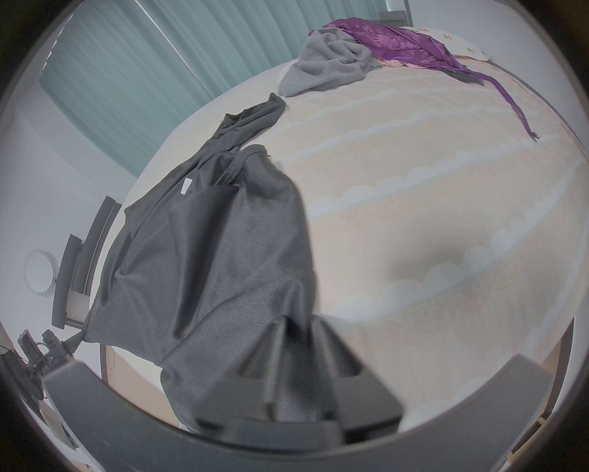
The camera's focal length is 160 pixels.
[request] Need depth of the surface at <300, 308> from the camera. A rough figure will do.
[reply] About 0.09 meters.
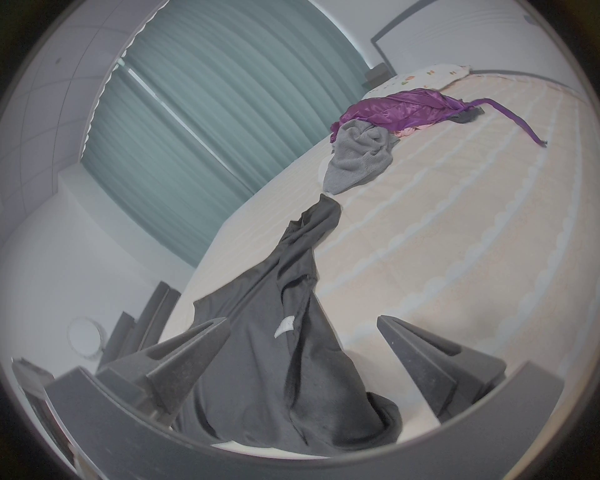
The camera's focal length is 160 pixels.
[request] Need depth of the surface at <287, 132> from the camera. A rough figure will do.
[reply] About 1.31 meters.
